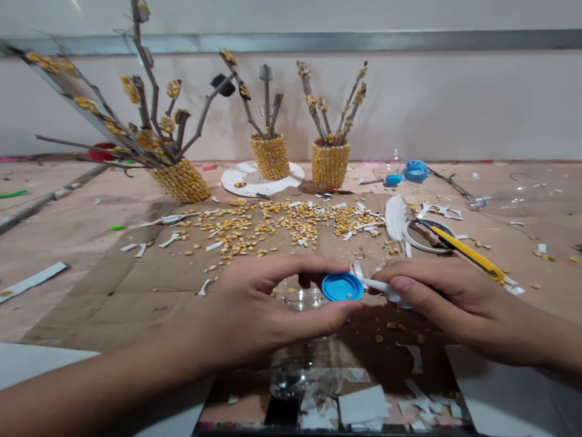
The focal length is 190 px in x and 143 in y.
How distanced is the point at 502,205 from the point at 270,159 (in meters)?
0.512

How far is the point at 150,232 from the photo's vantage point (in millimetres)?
385

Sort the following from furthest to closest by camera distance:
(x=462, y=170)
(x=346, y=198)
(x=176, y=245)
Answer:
(x=462, y=170)
(x=346, y=198)
(x=176, y=245)

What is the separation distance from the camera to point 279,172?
461 mm

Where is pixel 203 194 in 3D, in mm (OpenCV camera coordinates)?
(-184, -69, 439)

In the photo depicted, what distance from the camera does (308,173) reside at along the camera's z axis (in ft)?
1.626

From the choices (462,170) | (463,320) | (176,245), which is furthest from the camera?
(462,170)

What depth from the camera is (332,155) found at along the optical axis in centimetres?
35.0

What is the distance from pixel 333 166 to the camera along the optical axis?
374mm

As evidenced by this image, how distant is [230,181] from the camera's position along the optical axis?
1.608 feet

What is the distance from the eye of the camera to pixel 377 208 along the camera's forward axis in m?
0.365

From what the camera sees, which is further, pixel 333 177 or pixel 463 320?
pixel 333 177

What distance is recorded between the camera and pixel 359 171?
0.484 metres

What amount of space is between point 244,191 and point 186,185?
10.9 cm

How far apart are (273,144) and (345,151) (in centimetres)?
14.8

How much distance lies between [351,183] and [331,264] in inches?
14.00

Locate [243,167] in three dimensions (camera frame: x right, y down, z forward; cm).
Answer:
(-12.4, -18.2, 53.8)

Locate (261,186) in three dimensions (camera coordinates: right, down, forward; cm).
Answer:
(-6.7, -10.1, 46.5)

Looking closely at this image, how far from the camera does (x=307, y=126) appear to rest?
1.580 feet

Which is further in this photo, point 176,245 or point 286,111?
point 286,111

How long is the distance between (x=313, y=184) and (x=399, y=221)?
218 millimetres

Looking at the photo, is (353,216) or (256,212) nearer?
(353,216)

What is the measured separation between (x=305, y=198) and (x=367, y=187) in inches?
6.05
